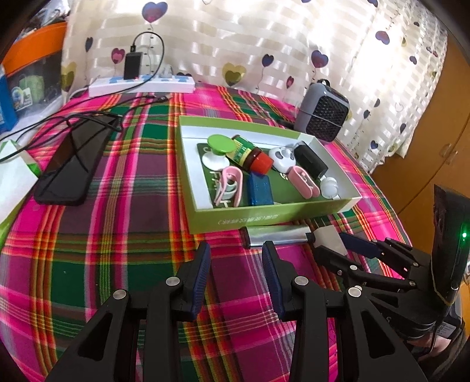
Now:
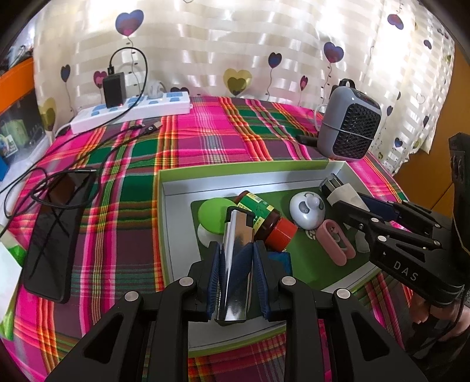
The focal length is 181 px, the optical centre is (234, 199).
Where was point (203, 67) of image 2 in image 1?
[207, 59]
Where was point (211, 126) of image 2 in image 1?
[210, 104]
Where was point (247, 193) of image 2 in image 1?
[239, 135]
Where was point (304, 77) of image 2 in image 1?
[291, 77]
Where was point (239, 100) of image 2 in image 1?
[233, 90]
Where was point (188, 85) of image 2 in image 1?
[192, 72]
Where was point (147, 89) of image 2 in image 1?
[160, 70]
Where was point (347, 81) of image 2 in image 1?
[324, 80]
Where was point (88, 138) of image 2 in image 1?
[105, 100]
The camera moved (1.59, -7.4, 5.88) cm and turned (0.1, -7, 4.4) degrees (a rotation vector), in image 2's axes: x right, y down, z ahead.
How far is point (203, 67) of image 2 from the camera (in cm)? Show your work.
Match in image 1: (207, 59)
Lens distortion: too large to triangulate
Estimated depth ≈ 32.8 cm
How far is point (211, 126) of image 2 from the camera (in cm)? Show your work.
Match in image 1: (210, 104)
Lens distortion: too large to triangulate
Estimated depth ≈ 28.6 cm
